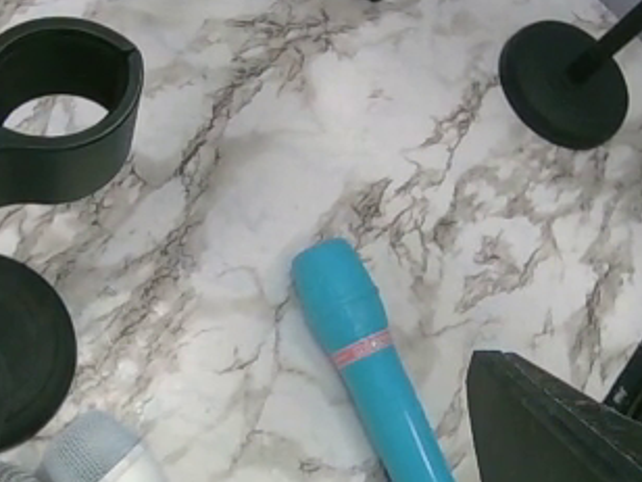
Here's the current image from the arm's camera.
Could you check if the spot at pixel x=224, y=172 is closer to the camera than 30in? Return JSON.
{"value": true}
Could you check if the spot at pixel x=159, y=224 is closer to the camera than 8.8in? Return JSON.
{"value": false}
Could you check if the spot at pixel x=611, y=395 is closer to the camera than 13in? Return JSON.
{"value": false}
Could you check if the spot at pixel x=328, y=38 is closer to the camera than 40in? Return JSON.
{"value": true}
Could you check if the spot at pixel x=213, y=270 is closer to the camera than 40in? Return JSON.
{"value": true}
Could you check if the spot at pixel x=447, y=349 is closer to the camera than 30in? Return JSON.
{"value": true}
